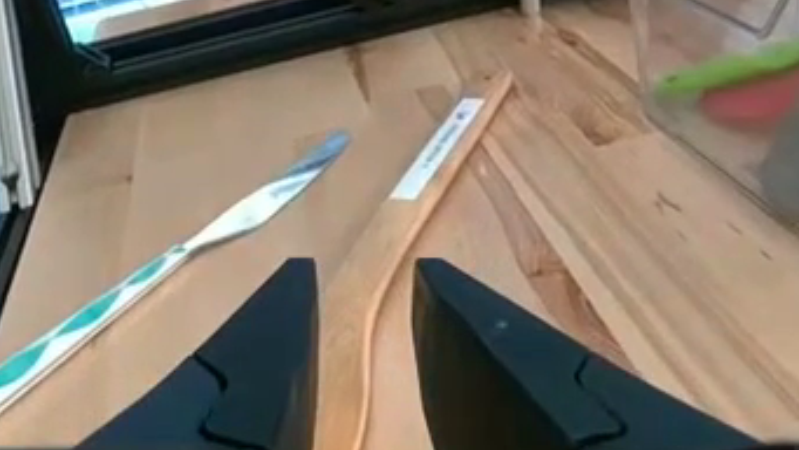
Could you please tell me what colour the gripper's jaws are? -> Black
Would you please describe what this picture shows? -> A gripper's two dark jaws are over a wooden surface with a table knife, a long wooden utensil bearing a white label, and a clear container holding colourful items.
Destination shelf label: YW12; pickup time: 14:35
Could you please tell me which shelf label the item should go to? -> YW12
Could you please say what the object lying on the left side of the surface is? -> A table knife
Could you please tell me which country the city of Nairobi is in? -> Nairobi is in Kenya.
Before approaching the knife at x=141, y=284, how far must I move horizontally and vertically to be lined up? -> Left: 77 millimeters and down: 105 millimeters
